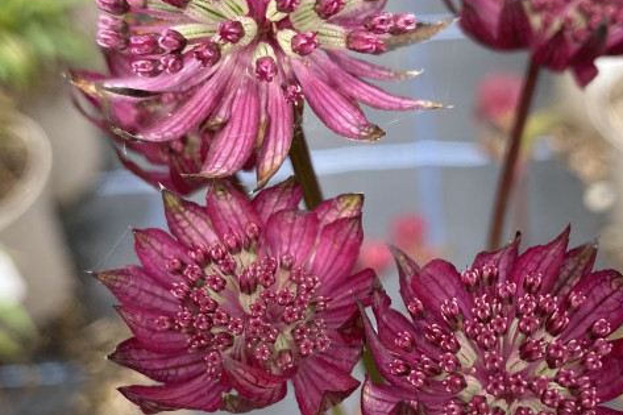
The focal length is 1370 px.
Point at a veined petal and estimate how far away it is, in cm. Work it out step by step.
Location: (236, 135)
Endpoints: (216, 177), (256, 87)
Apparent span = sqrt((256 - 216)**2 + (177 - 87)**2) = 98 px
True span ~ 1.1 cm
Depth = focal length * true span / apparent span = 1370 * 1.1 / 98 = 15.4 cm
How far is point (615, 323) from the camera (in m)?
0.15
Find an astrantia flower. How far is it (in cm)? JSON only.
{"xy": [254, 5], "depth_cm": 15.2}
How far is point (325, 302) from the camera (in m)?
0.15
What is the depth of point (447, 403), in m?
0.15
